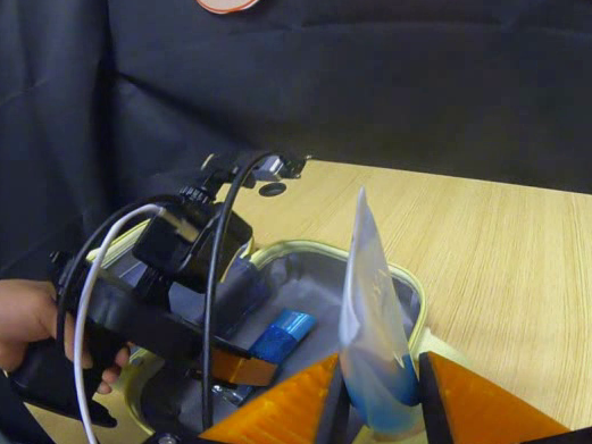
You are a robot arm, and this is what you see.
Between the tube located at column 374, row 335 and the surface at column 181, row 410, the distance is 29.1 cm.
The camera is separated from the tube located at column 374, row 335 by 11.0 cm.
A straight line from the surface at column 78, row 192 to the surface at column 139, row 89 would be 32.8 cm long.
